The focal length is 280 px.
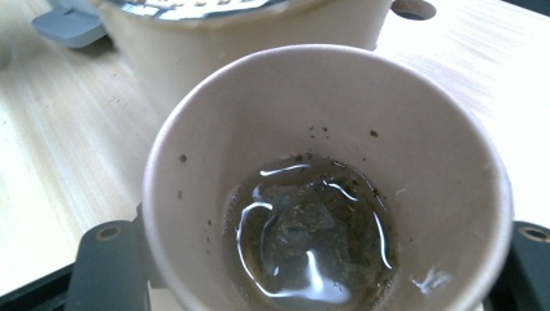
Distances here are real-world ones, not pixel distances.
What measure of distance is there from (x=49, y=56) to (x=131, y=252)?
325 mm

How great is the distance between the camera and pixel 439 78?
24.8 centimetres

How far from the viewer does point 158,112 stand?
236 millimetres

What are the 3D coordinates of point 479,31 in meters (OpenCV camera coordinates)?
(0.210, -0.126, 0.286)

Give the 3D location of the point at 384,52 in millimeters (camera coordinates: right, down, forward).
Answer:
(106, -99, 271)

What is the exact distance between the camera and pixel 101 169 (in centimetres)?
20.5

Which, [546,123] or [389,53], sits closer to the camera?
[546,123]

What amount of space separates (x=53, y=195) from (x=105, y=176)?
35 millimetres

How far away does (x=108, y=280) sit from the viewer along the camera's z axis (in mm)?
53

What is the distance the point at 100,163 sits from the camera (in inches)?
8.18

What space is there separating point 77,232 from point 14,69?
210mm

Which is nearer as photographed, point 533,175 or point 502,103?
point 533,175

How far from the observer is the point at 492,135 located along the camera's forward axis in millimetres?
210

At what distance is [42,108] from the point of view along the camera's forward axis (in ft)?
0.798

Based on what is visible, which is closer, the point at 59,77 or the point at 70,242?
the point at 70,242

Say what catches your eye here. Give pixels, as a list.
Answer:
- cup (324,180)

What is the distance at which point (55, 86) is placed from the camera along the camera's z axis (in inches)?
10.20

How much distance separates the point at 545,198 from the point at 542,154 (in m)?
0.038
